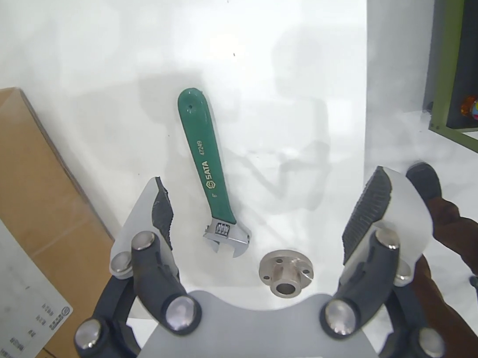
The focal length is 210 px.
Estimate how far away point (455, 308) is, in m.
1.066
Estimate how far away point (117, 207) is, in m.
0.202
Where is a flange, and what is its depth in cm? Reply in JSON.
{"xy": [286, 275], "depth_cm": 19.8}
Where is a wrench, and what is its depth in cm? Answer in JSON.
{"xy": [207, 170], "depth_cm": 16.4}
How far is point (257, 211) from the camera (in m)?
0.185
